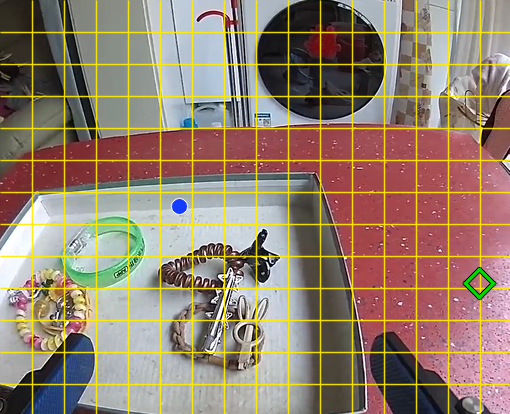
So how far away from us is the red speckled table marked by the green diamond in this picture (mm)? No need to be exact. 228
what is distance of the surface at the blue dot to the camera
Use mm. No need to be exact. 311
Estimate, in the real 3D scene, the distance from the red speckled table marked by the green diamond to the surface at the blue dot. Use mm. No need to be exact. 286
